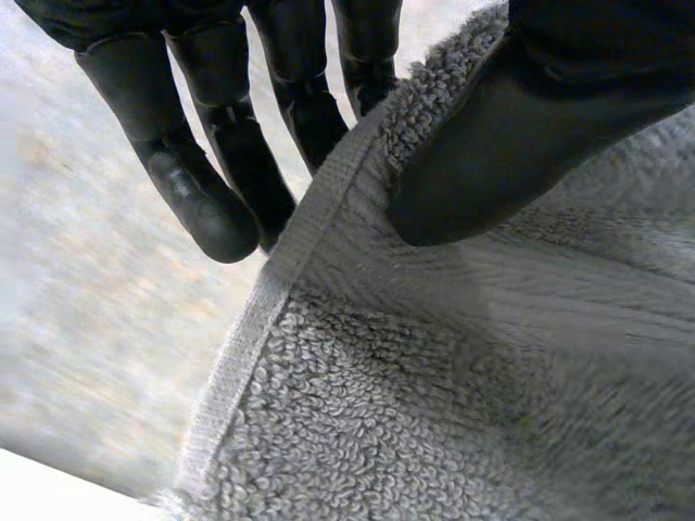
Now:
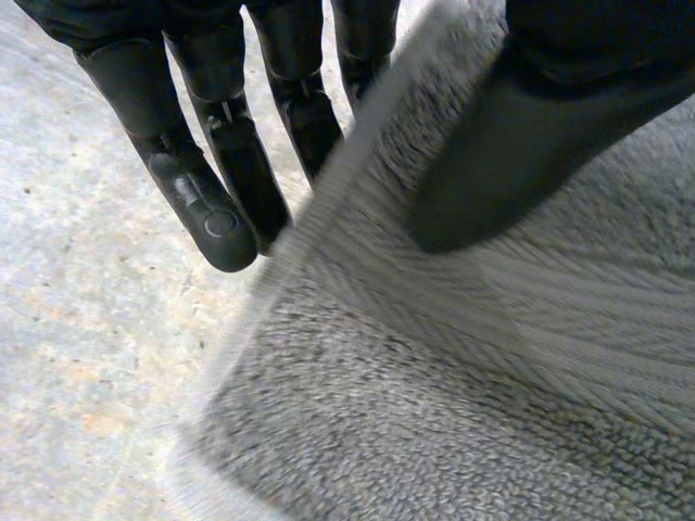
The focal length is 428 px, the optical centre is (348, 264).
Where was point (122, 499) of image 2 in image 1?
[199, 365]
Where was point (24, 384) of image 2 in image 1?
[147, 272]
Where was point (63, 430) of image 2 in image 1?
[168, 309]
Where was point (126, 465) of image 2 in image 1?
[206, 342]
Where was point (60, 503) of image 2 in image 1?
[160, 357]
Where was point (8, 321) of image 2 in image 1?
[141, 224]
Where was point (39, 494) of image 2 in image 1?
[148, 348]
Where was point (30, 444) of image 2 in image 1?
[146, 314]
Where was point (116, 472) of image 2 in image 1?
[198, 346]
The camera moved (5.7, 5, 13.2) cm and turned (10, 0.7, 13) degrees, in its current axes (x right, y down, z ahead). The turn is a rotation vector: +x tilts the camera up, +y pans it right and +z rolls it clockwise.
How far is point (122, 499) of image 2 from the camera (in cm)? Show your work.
Same point in image 1: (199, 365)
Lens distortion: small
Without the rotation = (199, 365) rotated by (-10, -0.7, -13) degrees = (220, 483)
Shift in x = 220 − 122 = 98 px
Pixels from centre = 220 − 348 = -128 px
Depth = (focal length × move right − pixels from centre × move ahead) / shift = (428 × 5.7 − (-128) × 13.2) / 98 = (2439.6 − (-1689.6)) / 98 = 4129.2 / 98 = 42.1 cm
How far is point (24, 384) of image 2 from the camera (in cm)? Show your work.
Same point in image 1: (147, 272)
Lens distortion: small
Without the rotation = (147, 272) rotated by (-10, -0.7, -13) degrees = (151, 395)
Shift in x = 151 − 24 = 127 px
Pixels from centre = 151 − 348 = -197 px
Depth = (focal length × move right − pixels from centre × move ahead) / shift = (428 × 5.7 − (-197) × 13.2) / 127 = (2439.6 − (-2600.4)) / 127 = 5040 / 127 = 39.7 cm
